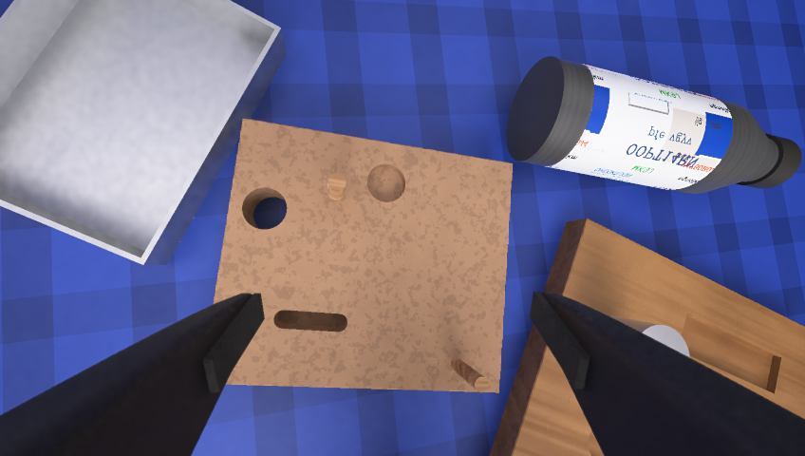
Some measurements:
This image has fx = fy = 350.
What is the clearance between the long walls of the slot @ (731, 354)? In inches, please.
0.8 in
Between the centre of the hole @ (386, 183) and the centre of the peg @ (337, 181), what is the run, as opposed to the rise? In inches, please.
0.9 in
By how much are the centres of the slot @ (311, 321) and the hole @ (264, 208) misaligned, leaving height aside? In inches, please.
2.0 in
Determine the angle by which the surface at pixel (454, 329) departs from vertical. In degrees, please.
90°
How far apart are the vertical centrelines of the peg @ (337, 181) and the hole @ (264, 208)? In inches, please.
1.2 in
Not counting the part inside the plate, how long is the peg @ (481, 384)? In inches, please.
1.1 in
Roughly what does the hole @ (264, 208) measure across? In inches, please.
0.7 in
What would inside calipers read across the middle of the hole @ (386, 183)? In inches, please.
0.7 in
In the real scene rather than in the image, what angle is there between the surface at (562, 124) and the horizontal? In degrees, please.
36°
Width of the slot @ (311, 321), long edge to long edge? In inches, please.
0.3 in
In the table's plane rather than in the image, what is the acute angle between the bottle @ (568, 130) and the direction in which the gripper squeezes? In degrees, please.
7°
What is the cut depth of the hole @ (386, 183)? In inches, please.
0.2 in
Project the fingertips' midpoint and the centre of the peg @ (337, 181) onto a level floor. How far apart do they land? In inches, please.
1.8 in
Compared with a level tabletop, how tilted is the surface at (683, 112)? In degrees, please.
2°
